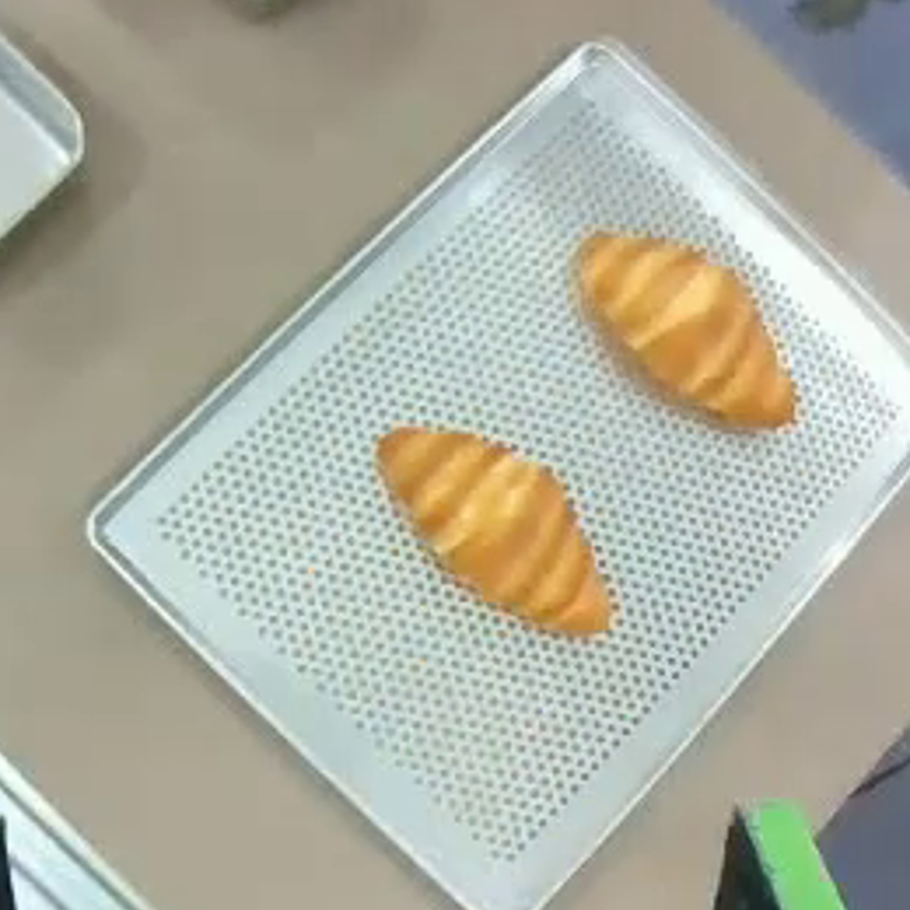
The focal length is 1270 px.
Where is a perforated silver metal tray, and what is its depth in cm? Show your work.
Location: (491, 740)
Edges: (336, 273), (740, 677)
Size in the image = √((740 − 336)² + (677 − 273)²) = 571 px
Real size ≈ 30.8 cm
Depth = focal length × real size / size in the image = 1270 × 30.8 / 571 = 68.5 cm
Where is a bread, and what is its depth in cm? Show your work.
Location: (491, 512)
Edges: (424, 427), (588, 632)
Size in the image = √((588 − 424)² + (632 − 427)²) = 263 px
Real size ≈ 13.3 cm
Depth = focal length × real size / size in the image = 1270 × 13.3 / 263 = 64.2 cm
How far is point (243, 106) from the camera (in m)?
0.69
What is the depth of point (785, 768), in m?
0.66
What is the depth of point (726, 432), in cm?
68.2
